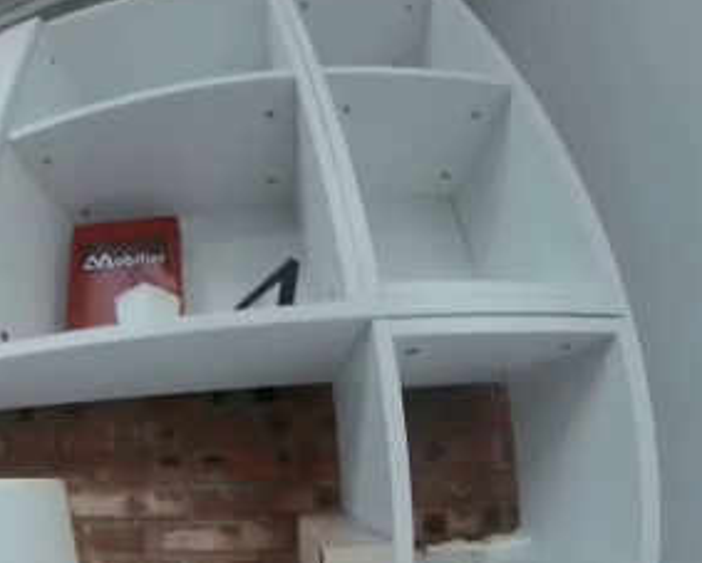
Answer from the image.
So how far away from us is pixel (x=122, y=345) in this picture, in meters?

About 0.302 meters.

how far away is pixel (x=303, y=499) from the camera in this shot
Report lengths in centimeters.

About 52.2 centimeters.

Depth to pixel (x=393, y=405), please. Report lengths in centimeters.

About 31.2 centimeters.

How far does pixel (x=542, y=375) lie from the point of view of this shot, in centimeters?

About 51.3 centimeters.

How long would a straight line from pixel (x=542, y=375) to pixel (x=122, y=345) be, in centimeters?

About 51.5 centimeters.

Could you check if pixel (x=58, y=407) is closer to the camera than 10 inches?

No.

